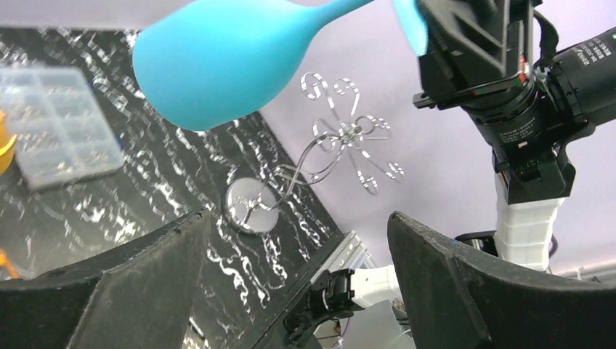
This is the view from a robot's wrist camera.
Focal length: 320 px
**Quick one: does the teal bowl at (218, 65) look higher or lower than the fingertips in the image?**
higher

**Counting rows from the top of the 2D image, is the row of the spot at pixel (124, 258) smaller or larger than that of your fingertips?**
larger

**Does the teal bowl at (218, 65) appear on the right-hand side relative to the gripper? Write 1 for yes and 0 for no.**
0

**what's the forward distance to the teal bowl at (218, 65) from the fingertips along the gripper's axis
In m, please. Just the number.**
0.087

